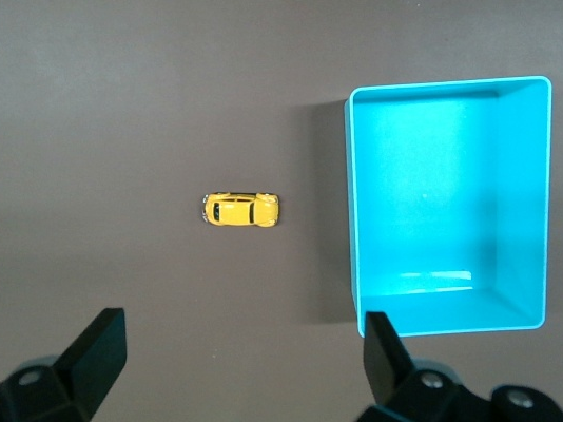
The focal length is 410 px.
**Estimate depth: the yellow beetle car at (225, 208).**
approx. 56.8cm

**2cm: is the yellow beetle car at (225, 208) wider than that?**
yes

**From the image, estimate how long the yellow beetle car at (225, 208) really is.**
approx. 10.9cm

